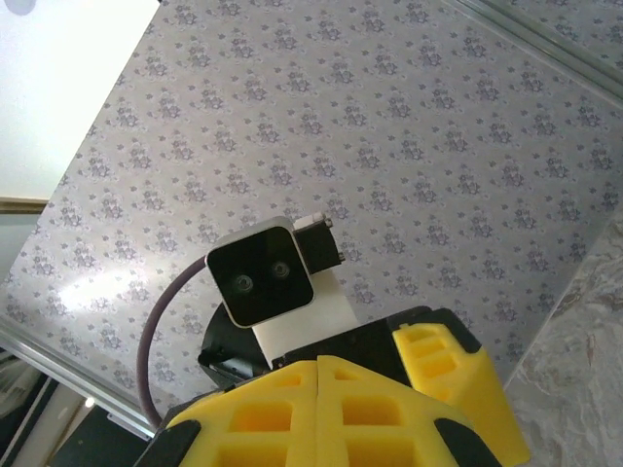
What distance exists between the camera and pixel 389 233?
29.46 inches

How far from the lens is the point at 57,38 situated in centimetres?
176.7

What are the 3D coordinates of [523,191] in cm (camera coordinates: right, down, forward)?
(41.2, -8.4, 74.0)

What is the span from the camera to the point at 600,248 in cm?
64.5

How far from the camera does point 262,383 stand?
7.8cm

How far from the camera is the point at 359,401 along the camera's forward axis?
0.07 meters

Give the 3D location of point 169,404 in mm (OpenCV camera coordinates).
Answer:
(-292, 348, 771)

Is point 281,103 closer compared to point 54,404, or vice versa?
point 281,103

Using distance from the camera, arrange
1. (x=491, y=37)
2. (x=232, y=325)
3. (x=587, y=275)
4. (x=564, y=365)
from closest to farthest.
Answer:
1. (x=232, y=325)
2. (x=564, y=365)
3. (x=587, y=275)
4. (x=491, y=37)

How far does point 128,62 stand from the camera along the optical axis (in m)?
0.75

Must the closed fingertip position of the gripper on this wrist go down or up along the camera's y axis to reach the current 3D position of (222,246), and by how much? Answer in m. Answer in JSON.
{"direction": "up", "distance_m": 0.030}

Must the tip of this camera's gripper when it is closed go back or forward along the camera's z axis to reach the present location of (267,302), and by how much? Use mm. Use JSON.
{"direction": "forward", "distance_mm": 88}

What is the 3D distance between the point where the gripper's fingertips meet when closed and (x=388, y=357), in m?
0.09

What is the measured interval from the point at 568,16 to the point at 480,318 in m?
0.56

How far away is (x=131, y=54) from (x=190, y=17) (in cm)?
13.8

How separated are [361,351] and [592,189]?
2.568 feet

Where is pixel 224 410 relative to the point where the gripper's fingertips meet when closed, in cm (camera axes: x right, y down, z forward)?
(-1.7, -0.4, -2.6)

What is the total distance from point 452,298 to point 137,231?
641 mm

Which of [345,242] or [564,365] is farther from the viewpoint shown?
[345,242]

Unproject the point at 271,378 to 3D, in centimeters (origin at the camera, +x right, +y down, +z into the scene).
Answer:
(-0.9, 3.0, 8.0)

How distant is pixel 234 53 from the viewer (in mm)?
746

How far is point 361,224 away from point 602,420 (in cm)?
46.1

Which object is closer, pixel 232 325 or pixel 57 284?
pixel 232 325

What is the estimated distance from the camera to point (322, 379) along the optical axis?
7.9 cm

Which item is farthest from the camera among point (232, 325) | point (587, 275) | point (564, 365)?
point (587, 275)

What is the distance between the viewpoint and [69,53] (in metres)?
1.78

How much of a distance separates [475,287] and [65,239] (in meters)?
0.83
